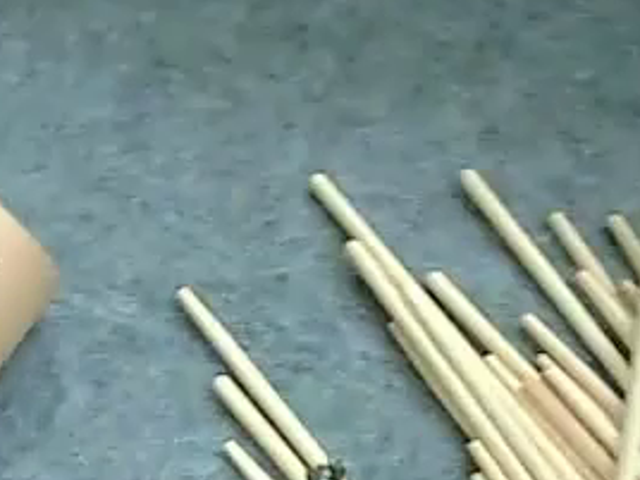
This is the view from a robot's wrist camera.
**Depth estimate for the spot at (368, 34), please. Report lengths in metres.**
Depth: 0.365 m.

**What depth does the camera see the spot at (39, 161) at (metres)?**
It's 0.339 m away.

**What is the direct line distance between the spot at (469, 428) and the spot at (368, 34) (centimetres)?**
Around 13.3 cm, point to point.

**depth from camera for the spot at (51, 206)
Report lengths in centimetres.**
Around 33.4 cm.

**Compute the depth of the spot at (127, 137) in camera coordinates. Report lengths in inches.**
I'd estimate 13.6 in.

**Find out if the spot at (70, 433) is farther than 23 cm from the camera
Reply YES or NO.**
YES

